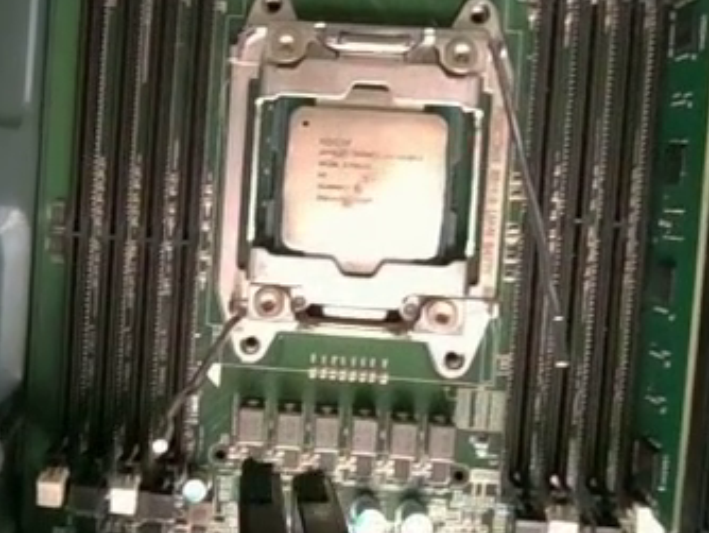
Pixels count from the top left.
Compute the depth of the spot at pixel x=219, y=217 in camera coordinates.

23.5 cm

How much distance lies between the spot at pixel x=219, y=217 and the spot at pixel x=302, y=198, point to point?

2.5 cm

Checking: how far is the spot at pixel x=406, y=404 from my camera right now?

24.3 cm

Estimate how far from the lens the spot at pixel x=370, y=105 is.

22.9 cm

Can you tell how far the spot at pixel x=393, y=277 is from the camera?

23.2 cm

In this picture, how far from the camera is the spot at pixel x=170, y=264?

23.6 cm

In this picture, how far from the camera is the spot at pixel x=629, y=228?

23.9 cm

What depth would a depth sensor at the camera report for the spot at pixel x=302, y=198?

22.9 cm

